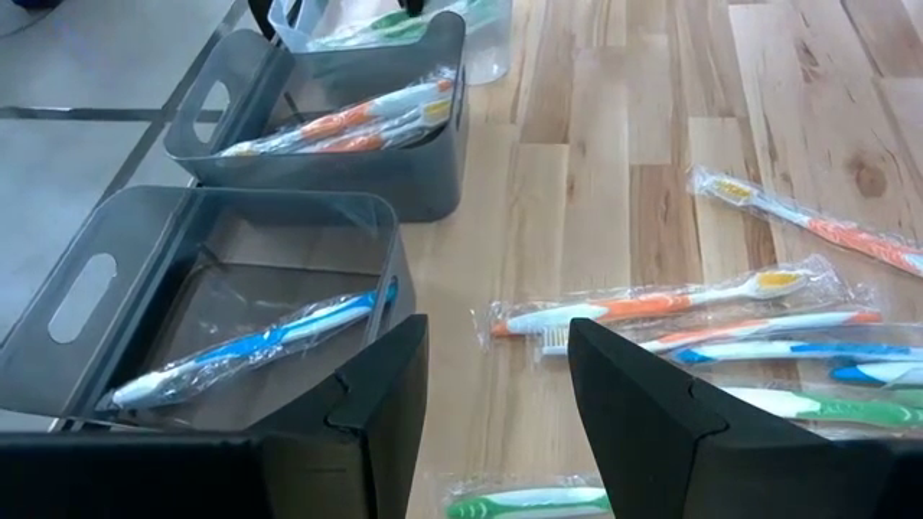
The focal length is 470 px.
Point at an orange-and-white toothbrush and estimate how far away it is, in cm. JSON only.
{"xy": [773, 283], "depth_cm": 27.2}
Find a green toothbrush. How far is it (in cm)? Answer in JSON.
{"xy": [796, 405], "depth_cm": 23.9}
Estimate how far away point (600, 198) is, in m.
0.33
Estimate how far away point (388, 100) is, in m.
0.34
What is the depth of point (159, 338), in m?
0.32
